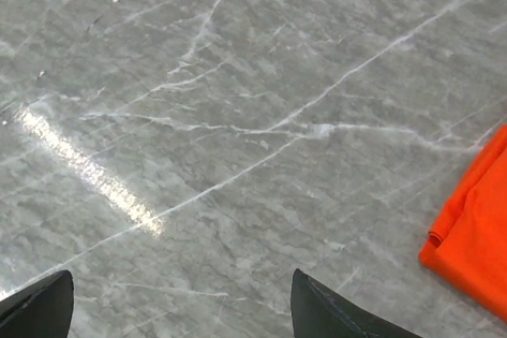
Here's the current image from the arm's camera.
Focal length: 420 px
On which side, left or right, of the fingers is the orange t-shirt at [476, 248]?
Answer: right
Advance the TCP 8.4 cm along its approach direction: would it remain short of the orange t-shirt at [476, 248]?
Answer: yep
